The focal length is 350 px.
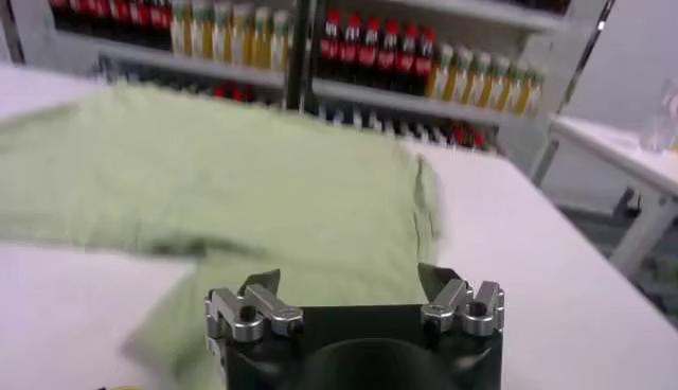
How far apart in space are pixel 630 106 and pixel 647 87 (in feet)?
0.38

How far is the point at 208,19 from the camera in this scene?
1199mm

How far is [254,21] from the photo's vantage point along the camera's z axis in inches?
47.43

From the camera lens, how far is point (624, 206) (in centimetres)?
229.6

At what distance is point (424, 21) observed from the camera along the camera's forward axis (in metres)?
1.24

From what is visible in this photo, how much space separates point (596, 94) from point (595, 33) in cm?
95.6

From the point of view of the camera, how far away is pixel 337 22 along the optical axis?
1174 mm

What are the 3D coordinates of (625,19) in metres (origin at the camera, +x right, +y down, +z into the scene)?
(1.411, -0.899, 1.720)

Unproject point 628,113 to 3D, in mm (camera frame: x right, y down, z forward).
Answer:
(1676, -507, 2016)

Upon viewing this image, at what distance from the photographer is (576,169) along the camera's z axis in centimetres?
220.3

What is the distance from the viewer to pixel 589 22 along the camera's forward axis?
1171mm

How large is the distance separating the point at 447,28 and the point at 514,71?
0.29 meters

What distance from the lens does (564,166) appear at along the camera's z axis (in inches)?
86.45

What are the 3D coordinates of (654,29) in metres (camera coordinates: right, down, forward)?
(1.593, -0.874, 1.768)

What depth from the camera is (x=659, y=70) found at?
6.195 ft
